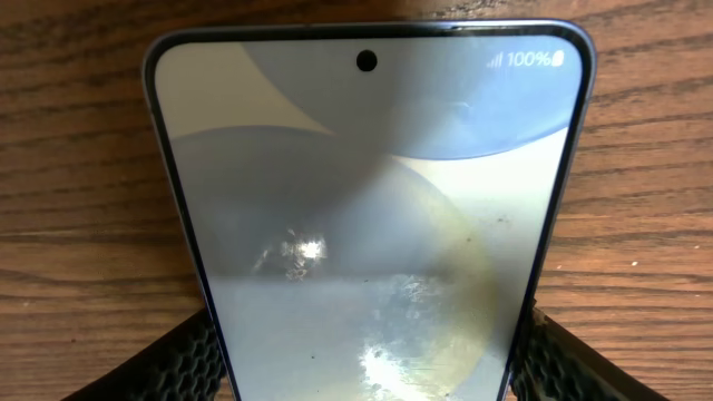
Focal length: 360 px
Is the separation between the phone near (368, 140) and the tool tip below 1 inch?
no
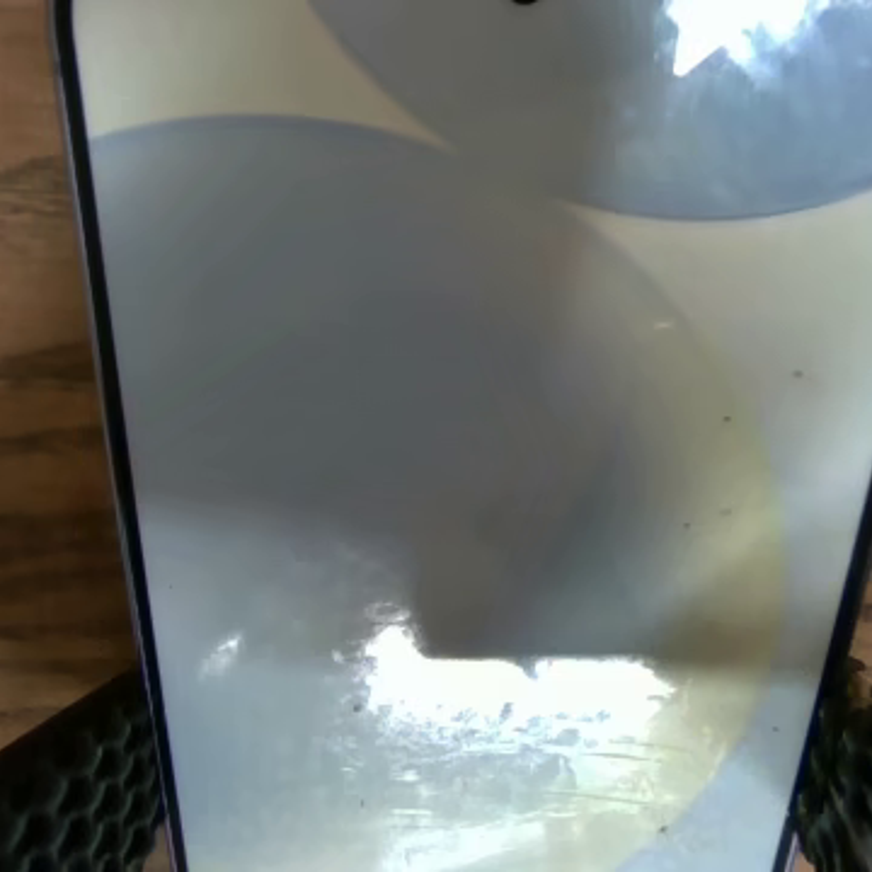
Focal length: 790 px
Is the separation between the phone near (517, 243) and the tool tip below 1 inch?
no
